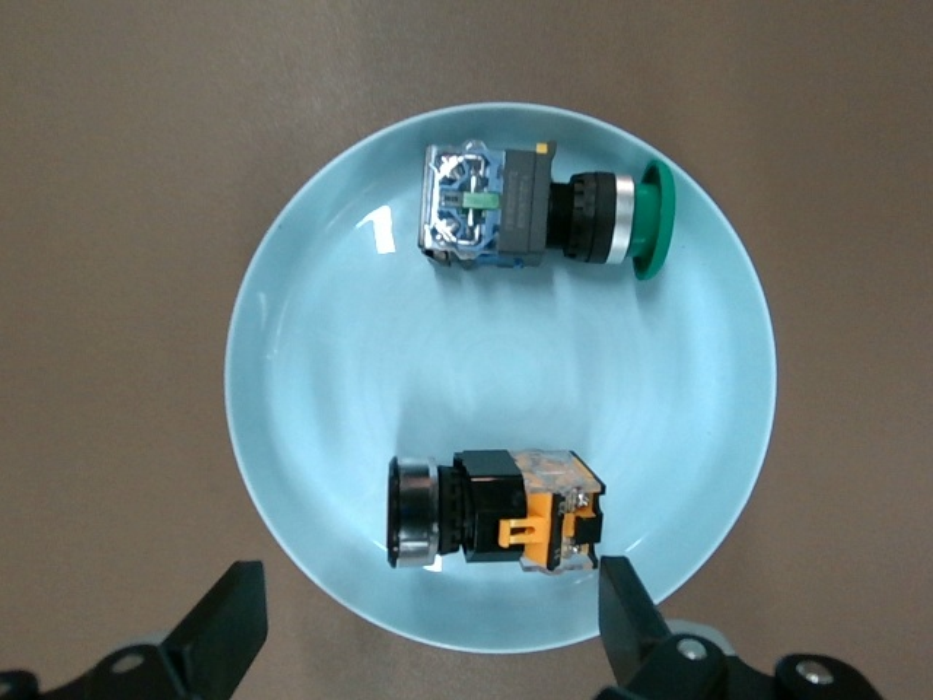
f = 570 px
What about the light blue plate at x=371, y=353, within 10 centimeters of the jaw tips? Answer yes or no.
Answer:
Yes
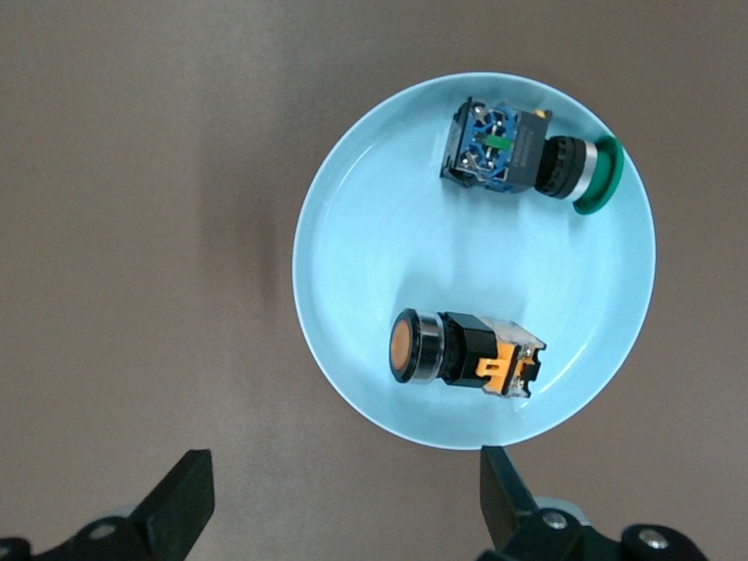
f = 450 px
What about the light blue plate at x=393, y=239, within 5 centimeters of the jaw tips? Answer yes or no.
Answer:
No
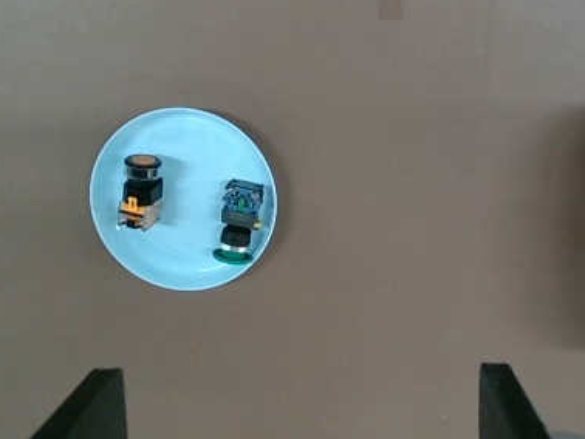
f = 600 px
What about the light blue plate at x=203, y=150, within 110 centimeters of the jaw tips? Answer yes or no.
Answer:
Yes
